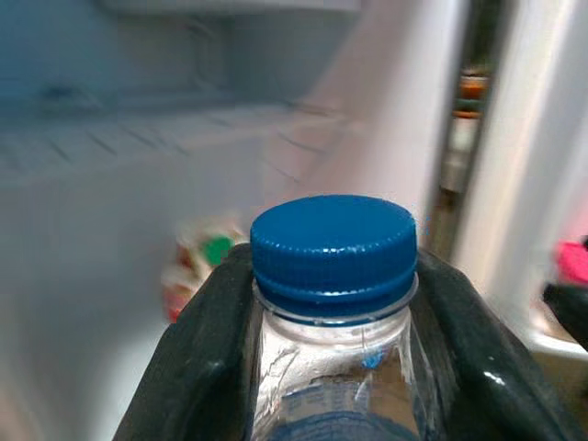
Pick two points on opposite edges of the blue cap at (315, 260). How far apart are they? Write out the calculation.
Actual span ≈ 3.0 cm
Opposite edges: (253, 260), (416, 260)
Span in the image = 416 - 253 = 163 px
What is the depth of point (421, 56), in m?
0.320
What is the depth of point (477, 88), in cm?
30.2
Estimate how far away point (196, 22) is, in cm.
47.7
